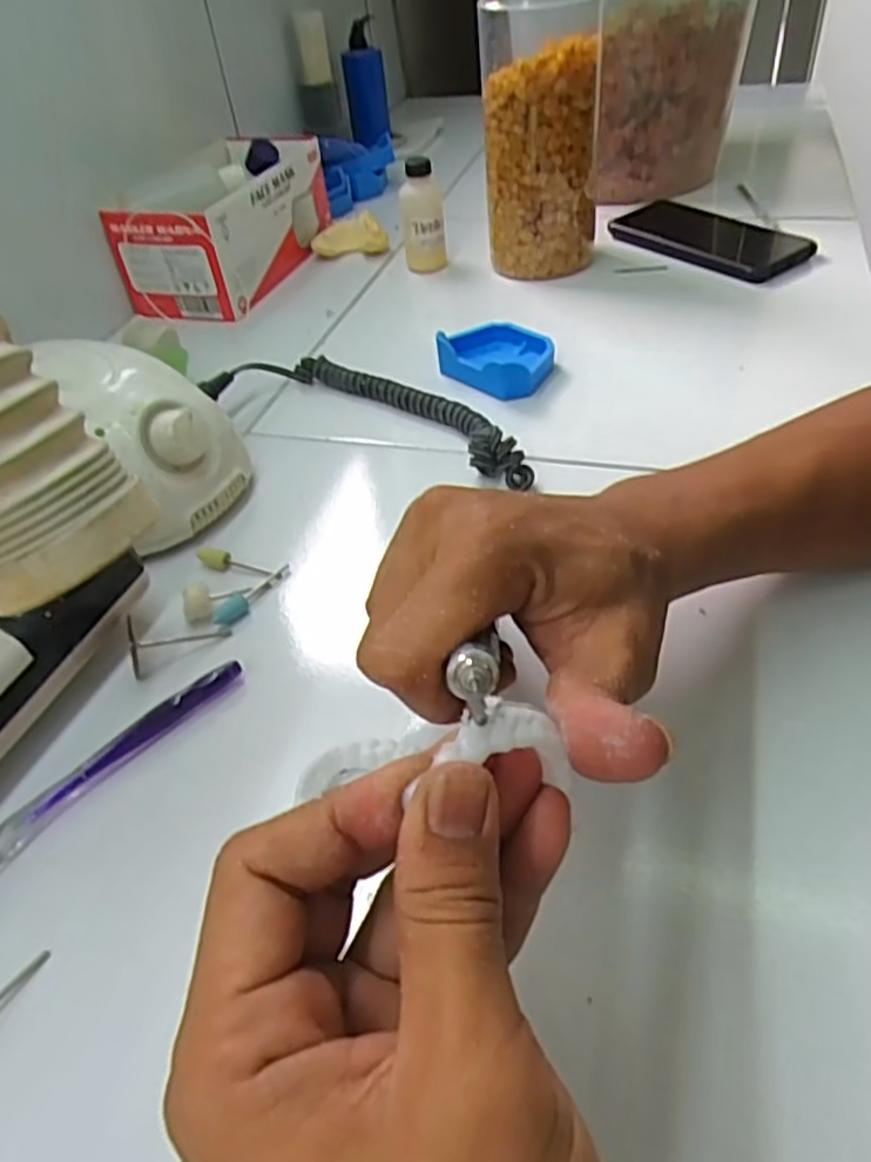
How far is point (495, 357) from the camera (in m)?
0.509
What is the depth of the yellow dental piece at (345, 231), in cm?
71.4
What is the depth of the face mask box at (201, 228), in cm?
67.7
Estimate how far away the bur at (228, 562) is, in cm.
40.1
